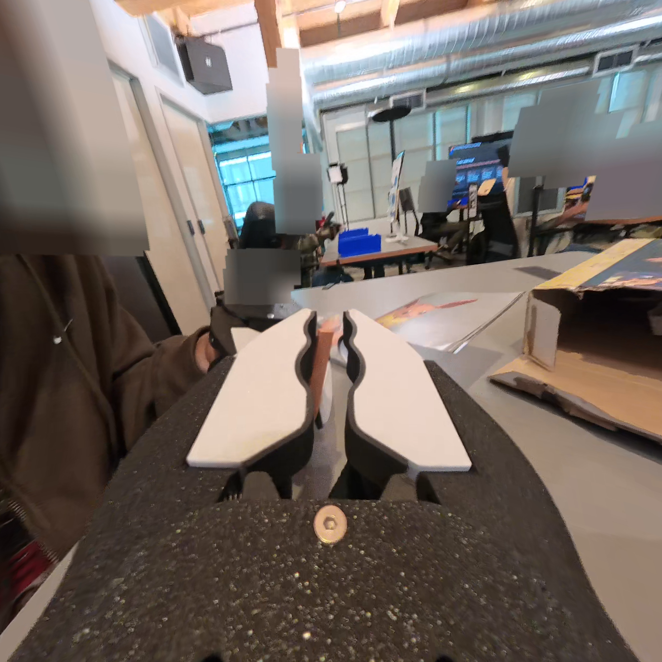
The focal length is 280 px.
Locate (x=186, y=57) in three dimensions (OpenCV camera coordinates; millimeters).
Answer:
(-1680, -3175, 3219)

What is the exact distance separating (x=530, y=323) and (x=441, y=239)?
4.255 m

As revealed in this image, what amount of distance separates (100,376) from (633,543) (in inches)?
17.60

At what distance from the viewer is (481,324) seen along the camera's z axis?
23.4 centimetres

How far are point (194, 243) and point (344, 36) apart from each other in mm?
3701

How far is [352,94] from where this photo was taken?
442.5 centimetres

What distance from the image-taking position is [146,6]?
7.902 feet

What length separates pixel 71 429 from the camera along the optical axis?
257 mm

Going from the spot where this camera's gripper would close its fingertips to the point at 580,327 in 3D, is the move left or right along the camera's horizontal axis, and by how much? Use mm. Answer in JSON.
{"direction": "right", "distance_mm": 307}

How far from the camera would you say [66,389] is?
0.262m

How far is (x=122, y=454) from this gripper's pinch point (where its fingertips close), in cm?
31.3

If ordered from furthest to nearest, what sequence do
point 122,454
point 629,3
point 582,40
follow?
1. point 582,40
2. point 629,3
3. point 122,454

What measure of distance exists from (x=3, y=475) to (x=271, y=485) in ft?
0.999

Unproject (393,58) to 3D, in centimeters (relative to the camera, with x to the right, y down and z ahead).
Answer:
(84.5, -368.1, 375.1)

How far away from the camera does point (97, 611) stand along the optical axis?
4.0cm

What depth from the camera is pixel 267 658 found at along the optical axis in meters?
0.037

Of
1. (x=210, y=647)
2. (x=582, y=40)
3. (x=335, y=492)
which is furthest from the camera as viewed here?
(x=582, y=40)

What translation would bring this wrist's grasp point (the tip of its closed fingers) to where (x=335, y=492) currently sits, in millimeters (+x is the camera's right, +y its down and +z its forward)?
(4, 121, 48)

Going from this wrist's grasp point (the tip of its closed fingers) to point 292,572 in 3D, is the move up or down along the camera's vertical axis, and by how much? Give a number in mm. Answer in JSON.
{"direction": "down", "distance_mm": 47}

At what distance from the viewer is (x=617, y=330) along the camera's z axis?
324mm

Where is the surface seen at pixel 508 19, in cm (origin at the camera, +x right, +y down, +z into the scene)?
(216.8, -381.1, 339.4)

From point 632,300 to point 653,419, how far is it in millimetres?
229

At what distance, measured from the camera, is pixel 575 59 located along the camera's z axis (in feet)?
15.122

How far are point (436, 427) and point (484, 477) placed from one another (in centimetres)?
1.5

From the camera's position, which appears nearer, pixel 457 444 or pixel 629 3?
pixel 457 444

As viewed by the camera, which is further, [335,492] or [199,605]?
[335,492]

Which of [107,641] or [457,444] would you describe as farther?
[457,444]
